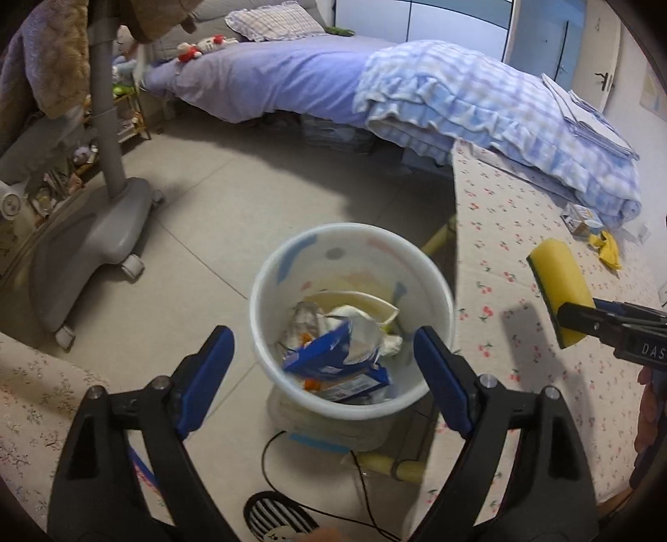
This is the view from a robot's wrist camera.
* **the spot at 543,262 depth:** 14.5 cm.
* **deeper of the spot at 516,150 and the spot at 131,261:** The spot at 131,261.
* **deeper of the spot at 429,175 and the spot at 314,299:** The spot at 429,175.
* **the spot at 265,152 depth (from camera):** 90.9 cm.
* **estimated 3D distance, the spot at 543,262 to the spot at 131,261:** 77.9 cm.
